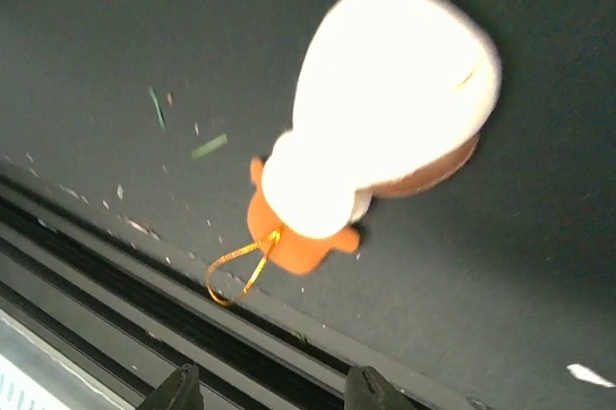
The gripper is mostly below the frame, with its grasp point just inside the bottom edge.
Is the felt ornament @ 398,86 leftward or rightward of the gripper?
right
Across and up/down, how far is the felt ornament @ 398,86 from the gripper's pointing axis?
right by 4.8 centimetres / up by 4.9 centimetres
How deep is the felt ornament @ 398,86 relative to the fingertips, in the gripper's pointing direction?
10.8 centimetres
